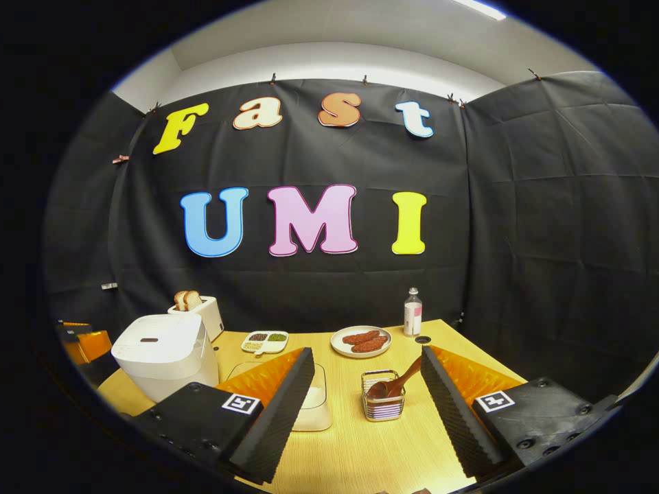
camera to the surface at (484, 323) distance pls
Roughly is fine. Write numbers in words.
Thirty-two inches
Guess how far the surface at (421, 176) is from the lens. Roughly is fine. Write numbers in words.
Thirty-seven inches
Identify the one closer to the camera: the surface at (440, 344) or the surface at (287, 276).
The surface at (440, 344)
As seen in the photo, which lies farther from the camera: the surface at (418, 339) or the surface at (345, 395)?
The surface at (418, 339)
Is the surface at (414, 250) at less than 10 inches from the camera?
No
